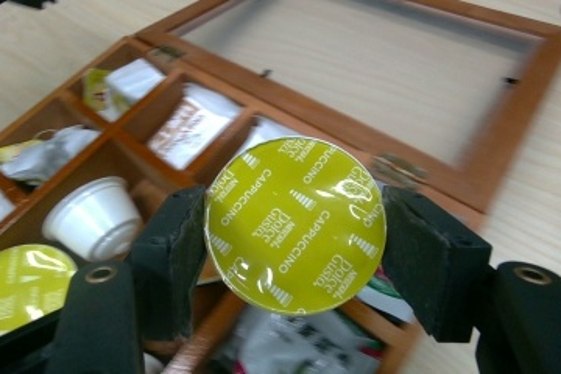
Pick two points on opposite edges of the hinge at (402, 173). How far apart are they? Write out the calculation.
Real size: about 2.6 cm
Edge pixels: (372, 161), (424, 182)
Size in the image = sqrt((424 - 372)^2 + (182 - 161)^2) = 56 px
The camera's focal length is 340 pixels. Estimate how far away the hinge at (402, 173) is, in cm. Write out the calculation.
Depth = focal length * real size / size in the image = 340 * 2.6 / 56 = 15.8 cm
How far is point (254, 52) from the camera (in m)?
0.296
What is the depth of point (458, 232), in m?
0.069
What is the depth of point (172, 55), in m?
0.232
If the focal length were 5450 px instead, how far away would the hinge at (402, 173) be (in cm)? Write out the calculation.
Depth = focal length * real size / size in the image = 5450 * 2.6 / 56 = 253.0 cm
